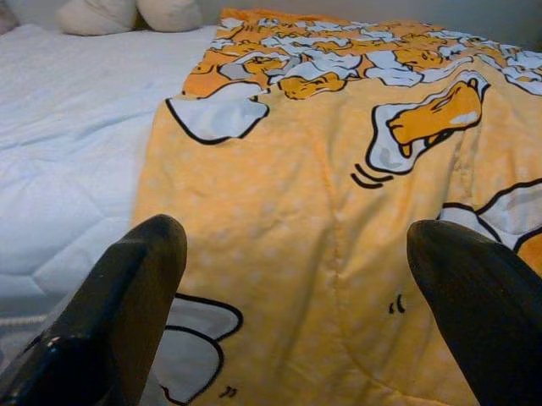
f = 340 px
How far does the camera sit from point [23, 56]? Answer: 884 millimeters.
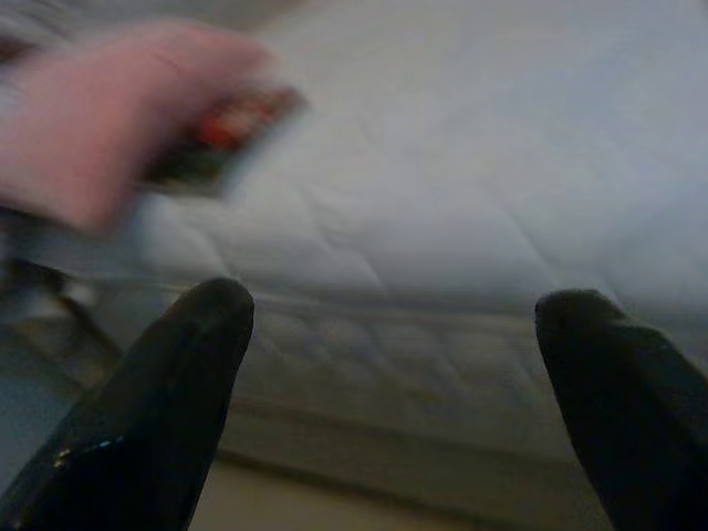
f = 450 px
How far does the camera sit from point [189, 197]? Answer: 527 millimeters.
